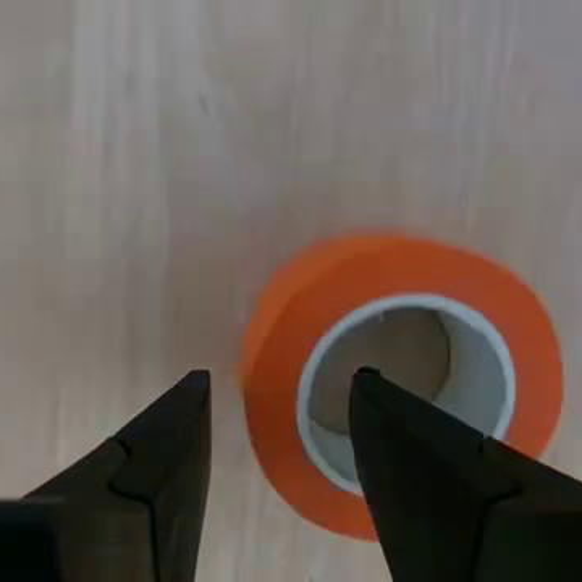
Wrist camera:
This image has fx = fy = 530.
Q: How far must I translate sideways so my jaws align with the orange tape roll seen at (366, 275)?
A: 14 mm to the right, more or less.
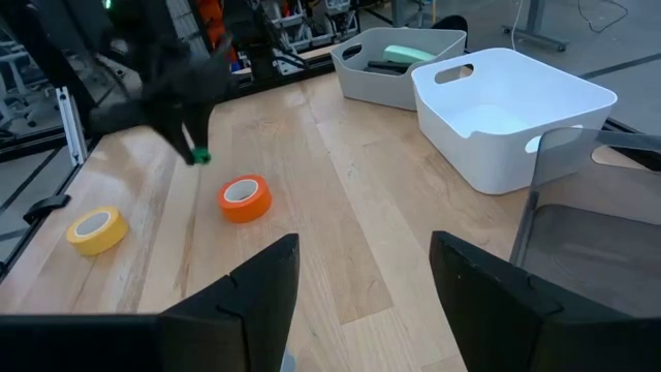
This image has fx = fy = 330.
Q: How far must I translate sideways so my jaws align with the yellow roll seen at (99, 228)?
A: 285 mm to the left, more or less.
